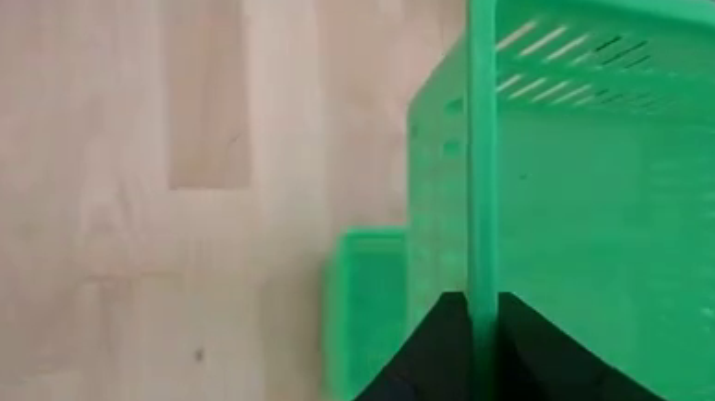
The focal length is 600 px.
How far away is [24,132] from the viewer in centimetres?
31.1

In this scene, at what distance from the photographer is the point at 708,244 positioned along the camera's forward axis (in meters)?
0.191

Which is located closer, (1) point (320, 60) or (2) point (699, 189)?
(2) point (699, 189)

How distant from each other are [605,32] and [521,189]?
59 millimetres

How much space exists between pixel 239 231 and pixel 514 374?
11.32 inches

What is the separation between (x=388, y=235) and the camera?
34.1 cm

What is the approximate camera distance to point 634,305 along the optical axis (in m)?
0.184

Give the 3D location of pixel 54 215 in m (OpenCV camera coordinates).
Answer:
(-0.150, 0.008, 0.313)

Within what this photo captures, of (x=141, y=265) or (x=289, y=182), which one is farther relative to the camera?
(x=289, y=182)

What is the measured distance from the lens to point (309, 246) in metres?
0.369

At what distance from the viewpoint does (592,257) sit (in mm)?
180

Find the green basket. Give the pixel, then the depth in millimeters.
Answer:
(470,255), 96 millimeters

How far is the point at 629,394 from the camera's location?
64mm

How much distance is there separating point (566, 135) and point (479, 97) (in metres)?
0.094

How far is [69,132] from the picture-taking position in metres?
0.319

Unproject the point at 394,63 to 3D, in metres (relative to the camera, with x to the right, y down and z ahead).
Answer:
(0.026, -0.092, 0.405)

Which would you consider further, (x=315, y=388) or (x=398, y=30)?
(x=398, y=30)

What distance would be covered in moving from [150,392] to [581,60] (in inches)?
11.07
